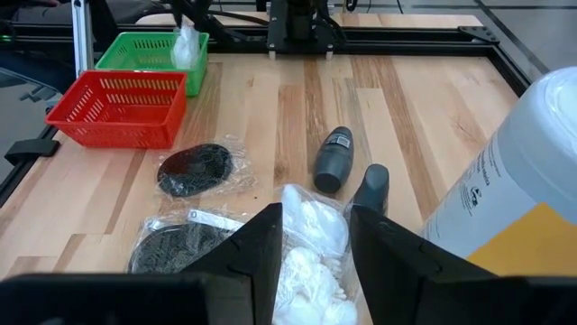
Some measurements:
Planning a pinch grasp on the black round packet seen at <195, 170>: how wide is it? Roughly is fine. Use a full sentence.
The real-world width of the black round packet seen at <195, 170> is close to 0.10 m.
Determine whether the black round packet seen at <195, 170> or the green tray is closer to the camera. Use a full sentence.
Between the green tray and the black round packet seen at <195, 170>, the nearer to the camera turns out to be the black round packet.
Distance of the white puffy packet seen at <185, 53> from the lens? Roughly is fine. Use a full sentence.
In this image, the depth of the white puffy packet seen at <185, 53> is roughly 0.46 m.
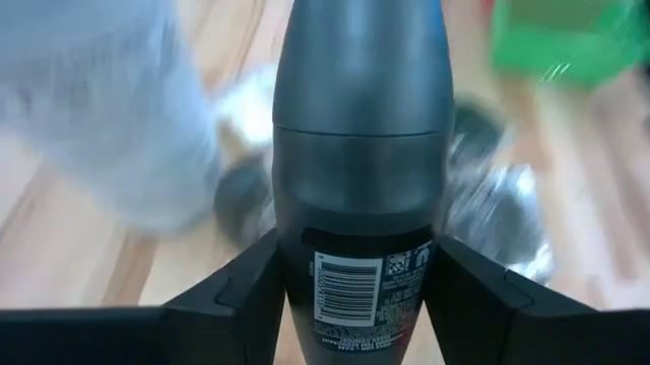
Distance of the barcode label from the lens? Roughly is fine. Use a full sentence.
In this image, the depth of the barcode label is roughly 0.08 m.
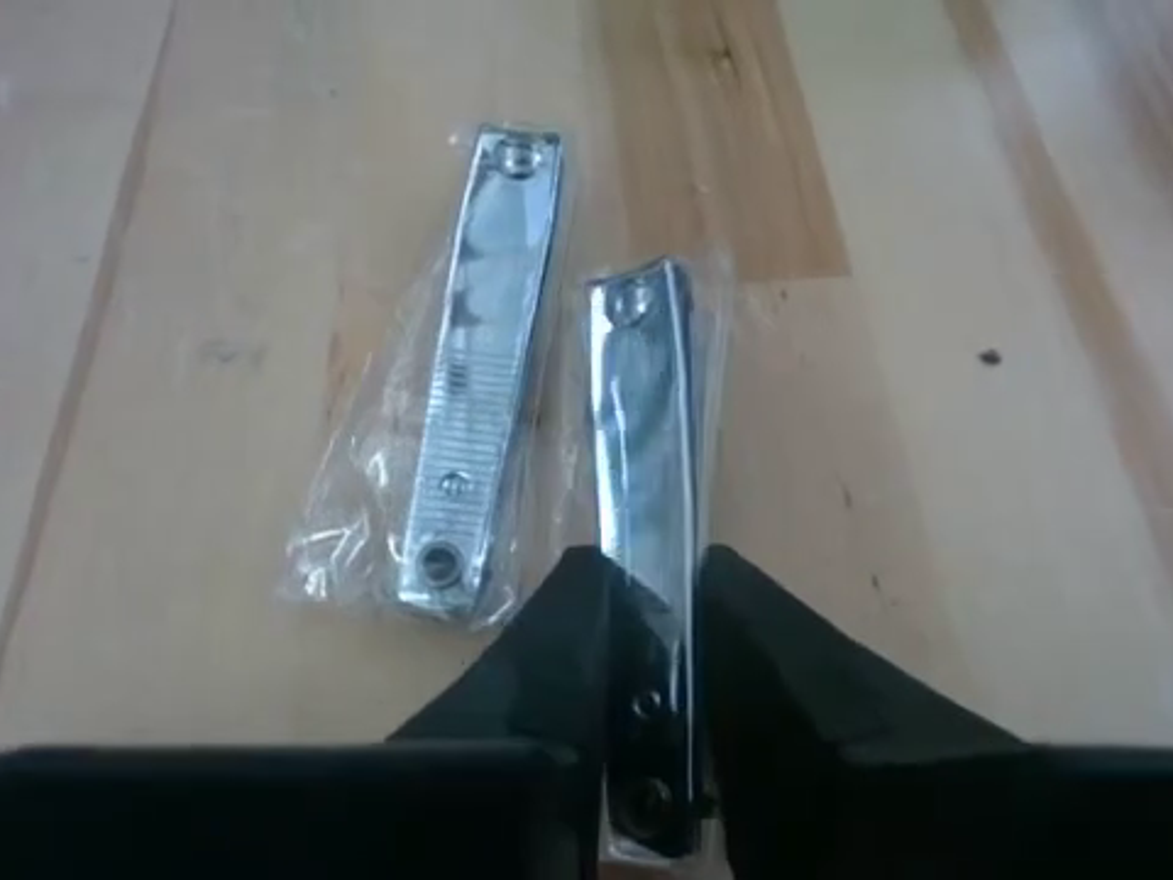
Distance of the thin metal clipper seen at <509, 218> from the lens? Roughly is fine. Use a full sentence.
In this image, the depth of the thin metal clipper seen at <509, 218> is roughly 0.13 m.
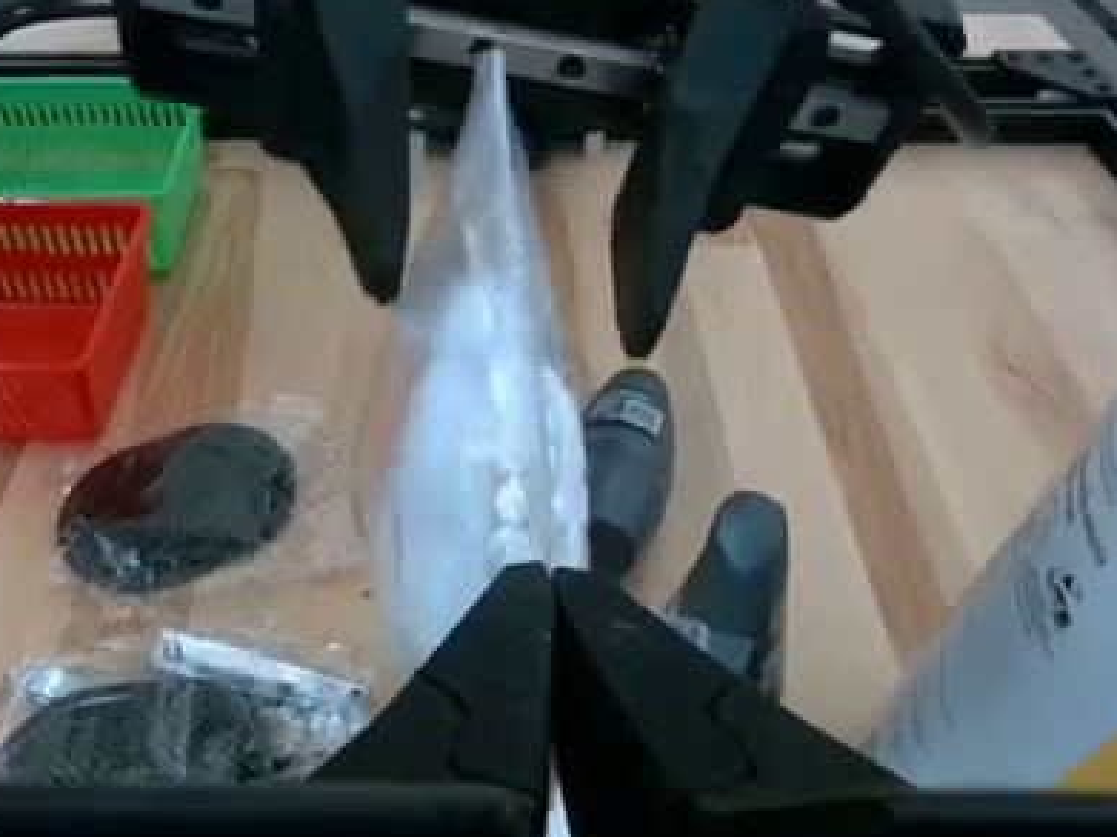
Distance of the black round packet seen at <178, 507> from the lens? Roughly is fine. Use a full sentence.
In this image, the depth of the black round packet seen at <178, 507> is roughly 0.38 m.
